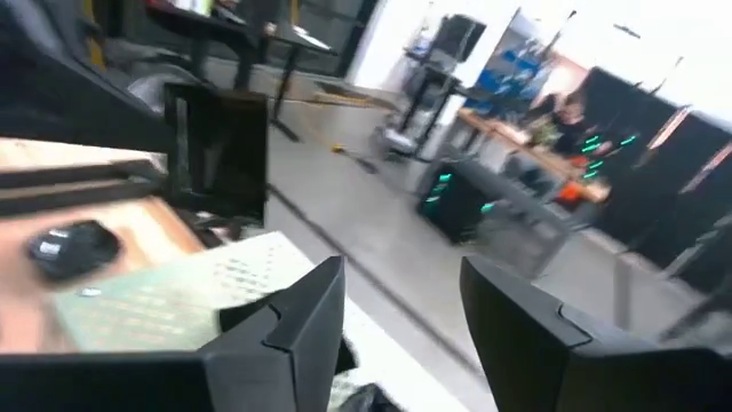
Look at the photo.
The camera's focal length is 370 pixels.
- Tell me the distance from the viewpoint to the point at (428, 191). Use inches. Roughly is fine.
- 120 inches.
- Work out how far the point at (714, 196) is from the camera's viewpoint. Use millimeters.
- 3827 millimeters.
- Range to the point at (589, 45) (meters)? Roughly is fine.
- 3.86 meters.
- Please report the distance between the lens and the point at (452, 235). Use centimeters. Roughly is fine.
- 296 centimeters.
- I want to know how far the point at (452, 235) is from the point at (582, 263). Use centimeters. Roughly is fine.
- 177 centimeters.
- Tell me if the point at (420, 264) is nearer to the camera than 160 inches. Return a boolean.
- True
